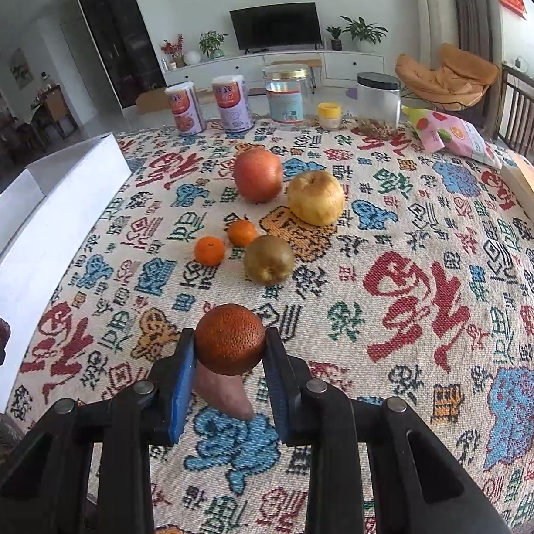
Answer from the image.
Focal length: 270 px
[request] To get the brown sweet potato over to the yellow apple located at (315,197), would it have to move closer to the camera or farther from the camera?
[reply] farther
[request] The greenish pear is the target. Which way does the black-lidded jar have to move in the image to reach it, right or left?
[reply] left
[request] Taking the black-lidded jar as reference, does the red apple located at (258,174) lie to the right or left of it in the picture?
[reply] left
[request] Left or right: which way does the brown sweet potato travel to reach the yellow apple located at (315,197) in this shot?
[reply] right
[request] Which direction on screen, down or up, brings the black-lidded jar to the rough orange fruit located at (230,339)?
[reply] down
[request] In this image, would the rough orange fruit located at (230,339) be right or left of the black-lidded jar?
[reply] left
